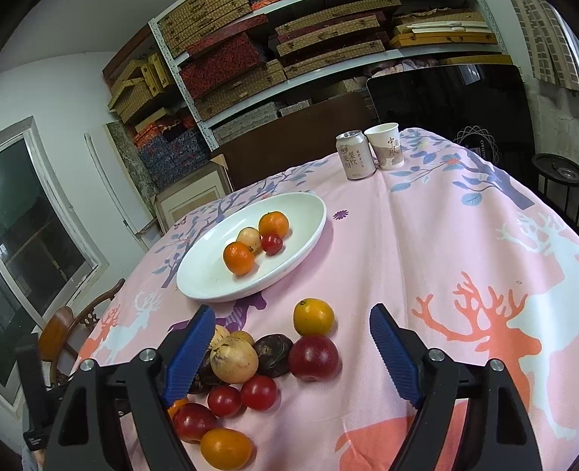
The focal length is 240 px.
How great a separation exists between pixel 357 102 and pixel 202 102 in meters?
0.840

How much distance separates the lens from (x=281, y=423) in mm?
140

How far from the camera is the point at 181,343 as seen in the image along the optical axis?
0.077 metres

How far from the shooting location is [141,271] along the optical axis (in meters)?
0.525

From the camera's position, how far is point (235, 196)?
68.5 cm

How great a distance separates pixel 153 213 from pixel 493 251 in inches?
70.75

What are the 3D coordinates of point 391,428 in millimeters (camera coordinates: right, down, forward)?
(65, 123, 102)

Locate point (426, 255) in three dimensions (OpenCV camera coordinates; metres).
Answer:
(0.137, 0.019, 0.207)

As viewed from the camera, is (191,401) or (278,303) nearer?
(191,401)

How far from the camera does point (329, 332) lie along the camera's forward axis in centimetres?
18.9

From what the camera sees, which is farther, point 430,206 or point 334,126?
point 334,126

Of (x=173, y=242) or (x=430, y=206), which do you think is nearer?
(x=430, y=206)

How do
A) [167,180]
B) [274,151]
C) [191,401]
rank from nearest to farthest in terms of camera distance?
[191,401] → [274,151] → [167,180]

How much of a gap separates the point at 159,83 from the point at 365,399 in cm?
175.2

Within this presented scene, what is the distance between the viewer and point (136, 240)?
1.349 metres

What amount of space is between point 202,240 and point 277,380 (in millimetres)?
319

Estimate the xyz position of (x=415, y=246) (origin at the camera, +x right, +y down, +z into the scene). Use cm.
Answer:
(13.6, 1.1, 22.9)

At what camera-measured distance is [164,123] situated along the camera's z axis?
1.397m

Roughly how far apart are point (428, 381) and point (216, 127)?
146.8 centimetres

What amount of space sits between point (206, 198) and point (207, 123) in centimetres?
45.6

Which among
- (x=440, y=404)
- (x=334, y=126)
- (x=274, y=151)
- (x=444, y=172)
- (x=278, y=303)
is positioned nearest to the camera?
(x=440, y=404)

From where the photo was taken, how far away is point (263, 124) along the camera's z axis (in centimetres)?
119.6

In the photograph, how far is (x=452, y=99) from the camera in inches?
30.92
